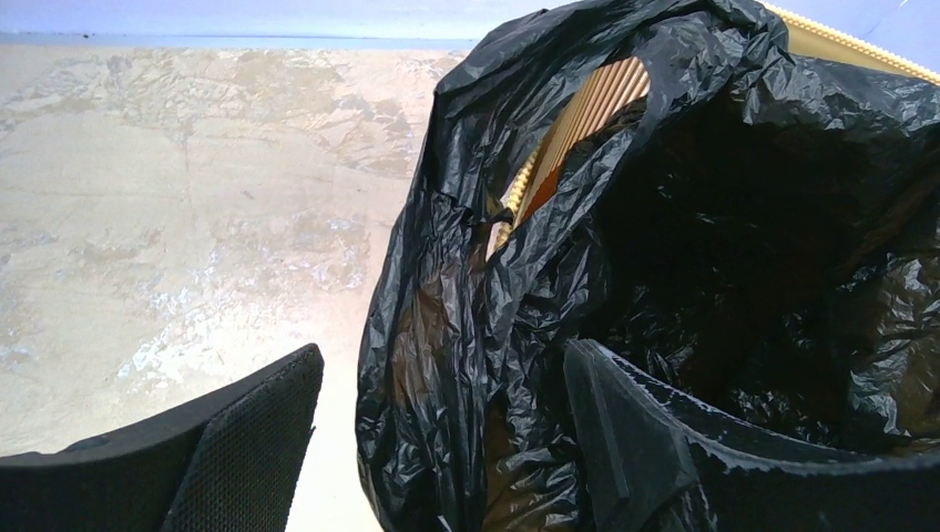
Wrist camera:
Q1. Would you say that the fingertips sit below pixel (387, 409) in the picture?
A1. No.

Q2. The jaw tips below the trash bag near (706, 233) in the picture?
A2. Yes.

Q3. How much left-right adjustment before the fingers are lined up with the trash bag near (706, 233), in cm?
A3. About 14.9 cm right, I think.

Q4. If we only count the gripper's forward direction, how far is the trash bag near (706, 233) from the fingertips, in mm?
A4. About 130 mm.

